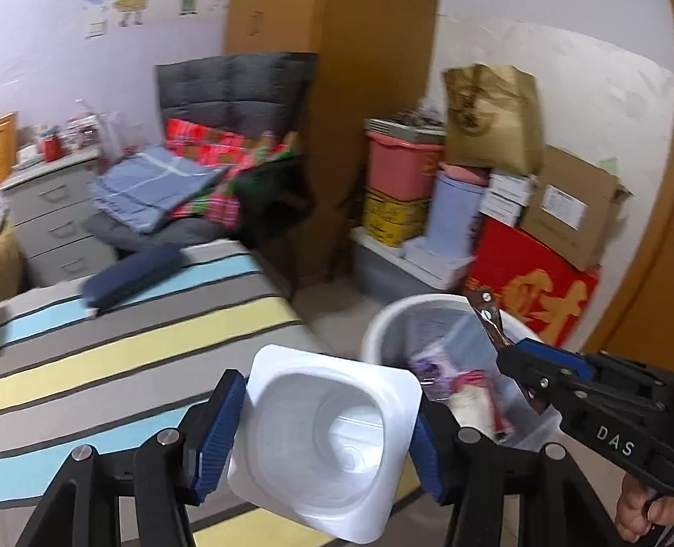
In this photo, of the spot at 579,367 and the spot at 488,331, the more distant one is the spot at 488,331.
The camera sees the spot at 563,298 at a depth of 717 millimetres.
Measured from the camera, the closer of the spot at 438,437 and the spot at 269,263 is the spot at 438,437.
Relative to the camera, the spot at 290,176 sits at a depth of 820 millimetres.
The spot at 391,200 is at a depth of 1016 millimetres.
The distance of the spot at 290,176 from the spot at 579,367 is about 801 millimetres.
